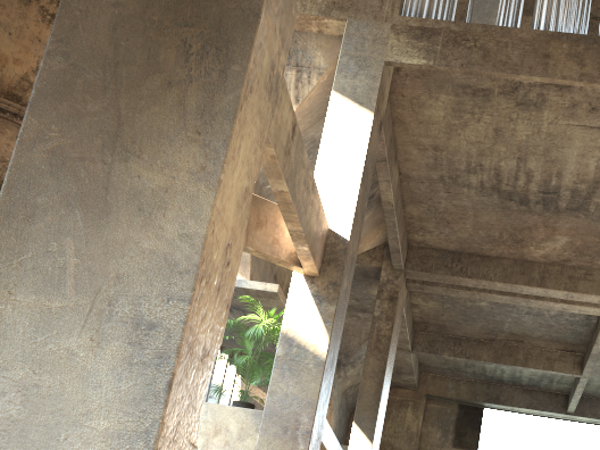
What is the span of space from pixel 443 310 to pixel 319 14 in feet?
36.1

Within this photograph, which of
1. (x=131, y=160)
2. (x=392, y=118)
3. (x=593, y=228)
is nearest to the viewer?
(x=131, y=160)

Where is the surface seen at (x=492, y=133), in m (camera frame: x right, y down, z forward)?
(2.97, -1.41, 15.49)

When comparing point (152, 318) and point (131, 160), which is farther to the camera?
point (131, 160)

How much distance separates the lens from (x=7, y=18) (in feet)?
25.7

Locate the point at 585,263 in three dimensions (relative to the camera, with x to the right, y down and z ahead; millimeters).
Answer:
(5553, 720, 19102)

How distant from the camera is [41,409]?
15.2ft

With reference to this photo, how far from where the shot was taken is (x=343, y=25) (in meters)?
13.8

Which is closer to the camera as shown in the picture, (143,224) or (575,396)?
(143,224)

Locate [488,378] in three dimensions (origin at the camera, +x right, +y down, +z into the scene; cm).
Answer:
(528, 431, 2754)

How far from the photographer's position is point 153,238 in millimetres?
4930

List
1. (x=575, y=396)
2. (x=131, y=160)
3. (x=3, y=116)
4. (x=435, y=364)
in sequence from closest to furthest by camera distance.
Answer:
(x=131, y=160)
(x=3, y=116)
(x=575, y=396)
(x=435, y=364)

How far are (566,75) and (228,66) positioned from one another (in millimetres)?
8494

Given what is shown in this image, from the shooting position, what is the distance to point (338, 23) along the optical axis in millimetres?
13804

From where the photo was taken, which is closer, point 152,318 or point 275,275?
point 152,318

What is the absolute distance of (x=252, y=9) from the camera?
5.41 meters

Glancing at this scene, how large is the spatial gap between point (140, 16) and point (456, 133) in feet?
35.3

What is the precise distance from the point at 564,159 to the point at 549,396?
13391 millimetres

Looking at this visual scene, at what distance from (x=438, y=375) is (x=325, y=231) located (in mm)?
16942

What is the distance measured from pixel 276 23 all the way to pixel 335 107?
24.5ft

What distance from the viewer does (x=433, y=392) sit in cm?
2802

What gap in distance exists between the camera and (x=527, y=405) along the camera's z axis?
27435mm

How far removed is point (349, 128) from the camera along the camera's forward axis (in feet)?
42.5
